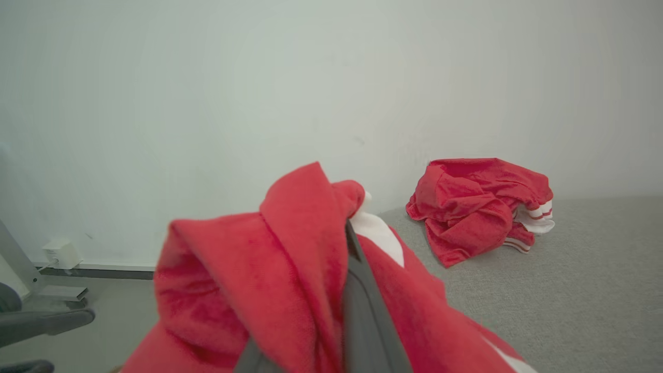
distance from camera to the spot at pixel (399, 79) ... 20.0 inches.
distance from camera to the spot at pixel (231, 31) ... 19.6 inches.
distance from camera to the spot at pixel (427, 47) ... 18.7 inches.
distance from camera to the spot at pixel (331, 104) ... 21.5 inches.
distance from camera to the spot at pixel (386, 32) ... 18.6 inches.
